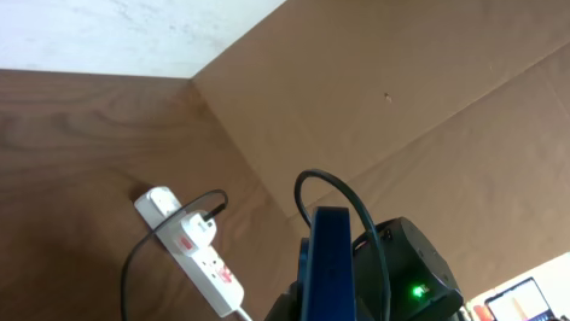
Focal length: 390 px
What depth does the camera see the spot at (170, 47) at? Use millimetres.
746 millimetres
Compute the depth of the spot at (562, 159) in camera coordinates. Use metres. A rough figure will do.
0.78 metres
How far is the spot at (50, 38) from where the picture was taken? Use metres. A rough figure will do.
0.50 metres
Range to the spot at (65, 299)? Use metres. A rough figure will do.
0.39 metres
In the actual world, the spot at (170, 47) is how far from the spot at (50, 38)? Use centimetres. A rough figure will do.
26 centimetres
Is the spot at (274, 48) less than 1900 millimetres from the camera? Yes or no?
Yes
